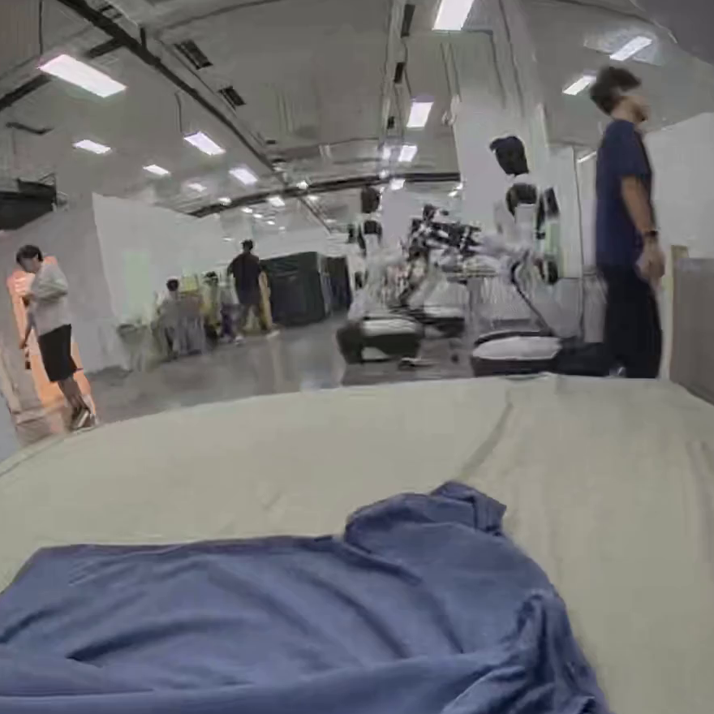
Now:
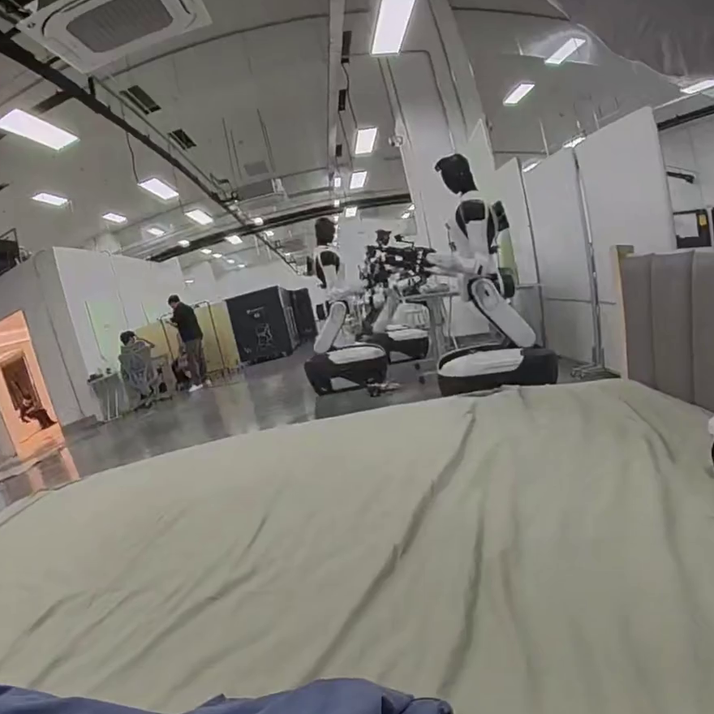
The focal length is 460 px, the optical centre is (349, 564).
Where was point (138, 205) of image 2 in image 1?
[181, 159]
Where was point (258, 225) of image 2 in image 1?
[302, 189]
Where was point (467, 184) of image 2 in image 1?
[520, 167]
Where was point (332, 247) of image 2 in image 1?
[375, 216]
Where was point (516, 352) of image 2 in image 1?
[554, 341]
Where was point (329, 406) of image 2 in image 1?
[358, 375]
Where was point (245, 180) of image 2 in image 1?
[293, 143]
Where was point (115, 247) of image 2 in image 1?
[155, 198]
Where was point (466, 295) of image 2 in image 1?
[508, 278]
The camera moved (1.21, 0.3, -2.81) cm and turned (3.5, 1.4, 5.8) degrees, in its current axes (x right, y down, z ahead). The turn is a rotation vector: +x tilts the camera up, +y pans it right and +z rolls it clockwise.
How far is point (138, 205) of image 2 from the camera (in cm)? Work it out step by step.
In image 1: (181, 159)
Lens distortion: too large to triangulate
Estimated depth ~ 561.6 cm
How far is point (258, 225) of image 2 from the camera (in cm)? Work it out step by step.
In image 1: (302, 189)
Lens distortion: too large to triangulate
Estimated depth ~ 614.8 cm
